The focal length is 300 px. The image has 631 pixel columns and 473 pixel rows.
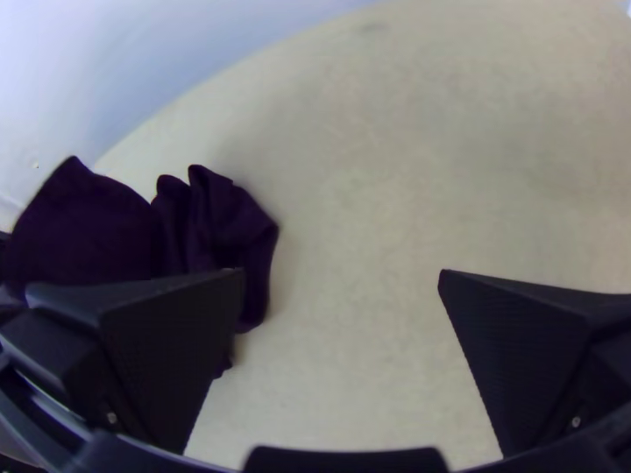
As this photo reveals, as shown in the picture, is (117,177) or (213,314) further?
(117,177)

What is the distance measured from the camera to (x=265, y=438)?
0.219 metres

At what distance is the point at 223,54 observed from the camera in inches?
15.38

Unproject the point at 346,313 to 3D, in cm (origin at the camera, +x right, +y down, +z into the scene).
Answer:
(2.1, 5.5, 20.9)

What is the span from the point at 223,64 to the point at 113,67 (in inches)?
8.01

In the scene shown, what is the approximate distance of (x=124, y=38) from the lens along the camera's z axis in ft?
1.039

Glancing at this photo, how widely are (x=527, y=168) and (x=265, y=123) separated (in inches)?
9.27

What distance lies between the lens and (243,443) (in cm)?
22.7

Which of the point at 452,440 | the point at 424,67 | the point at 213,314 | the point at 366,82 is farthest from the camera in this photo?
the point at 366,82

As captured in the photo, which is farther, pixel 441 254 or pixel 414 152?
pixel 414 152

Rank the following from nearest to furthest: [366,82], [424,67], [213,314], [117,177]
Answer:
[213,314]
[424,67]
[366,82]
[117,177]

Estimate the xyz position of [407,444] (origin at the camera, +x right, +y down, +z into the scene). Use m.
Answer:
(0.060, 0.152, 0.170)

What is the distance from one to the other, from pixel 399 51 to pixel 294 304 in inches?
9.40

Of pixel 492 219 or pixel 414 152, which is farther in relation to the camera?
pixel 414 152

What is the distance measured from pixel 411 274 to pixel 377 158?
9.1 centimetres

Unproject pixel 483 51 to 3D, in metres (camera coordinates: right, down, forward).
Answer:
(0.143, -0.158, 0.193)

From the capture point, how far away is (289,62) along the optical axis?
0.940 feet

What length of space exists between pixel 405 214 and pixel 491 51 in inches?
6.58

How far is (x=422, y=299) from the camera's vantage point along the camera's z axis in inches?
7.38

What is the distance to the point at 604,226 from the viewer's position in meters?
0.134

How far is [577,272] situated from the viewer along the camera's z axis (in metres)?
0.141

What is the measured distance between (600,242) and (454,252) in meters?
0.110

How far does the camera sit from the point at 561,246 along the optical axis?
0.149 m
